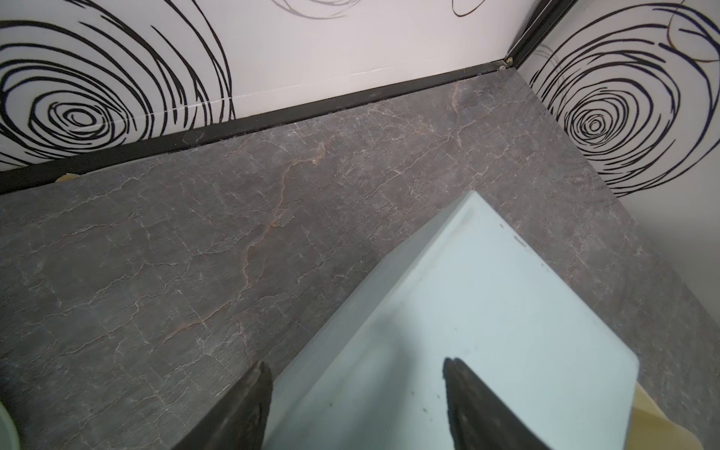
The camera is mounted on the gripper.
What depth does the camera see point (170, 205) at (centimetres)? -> Maybe 26.0 cm.
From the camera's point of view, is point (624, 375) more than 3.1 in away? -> yes
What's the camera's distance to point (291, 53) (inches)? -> Estimated at 12.5 in.
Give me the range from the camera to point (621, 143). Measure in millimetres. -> 494 mm from the camera.
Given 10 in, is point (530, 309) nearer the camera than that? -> yes
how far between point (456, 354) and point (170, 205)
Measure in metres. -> roughly 0.289 m
